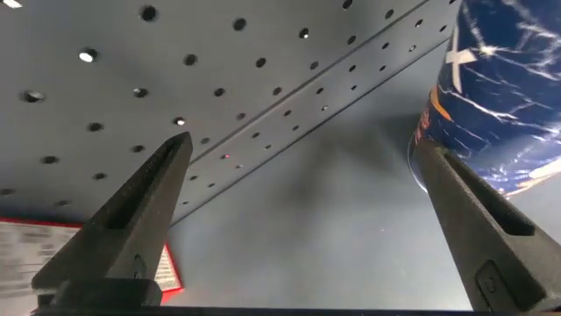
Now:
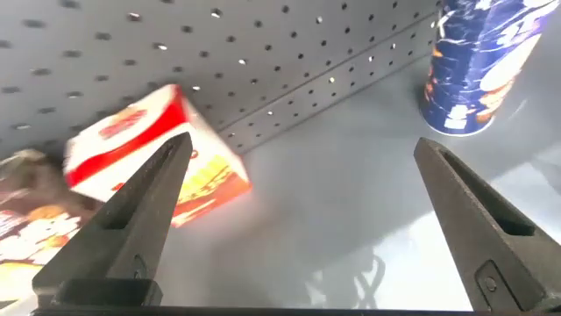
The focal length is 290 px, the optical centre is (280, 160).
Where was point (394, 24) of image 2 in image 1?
[390, 6]
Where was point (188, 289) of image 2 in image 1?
out of view
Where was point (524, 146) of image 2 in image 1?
out of view
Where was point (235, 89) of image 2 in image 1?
[107, 163]
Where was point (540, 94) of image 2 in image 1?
out of view
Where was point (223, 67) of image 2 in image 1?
[55, 138]
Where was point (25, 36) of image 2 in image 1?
out of view
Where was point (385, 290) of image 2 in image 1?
out of view
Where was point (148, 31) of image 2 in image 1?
out of view
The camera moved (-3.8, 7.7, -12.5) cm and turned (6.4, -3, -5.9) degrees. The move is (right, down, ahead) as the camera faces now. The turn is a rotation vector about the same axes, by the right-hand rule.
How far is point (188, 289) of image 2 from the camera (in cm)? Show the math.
Same point in image 1: out of view, so can't triangulate
Estimated depth ≈ 29.3 cm
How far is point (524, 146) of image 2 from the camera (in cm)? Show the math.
Same point in image 1: out of view, so can't triangulate
Estimated depth ≈ 26.8 cm
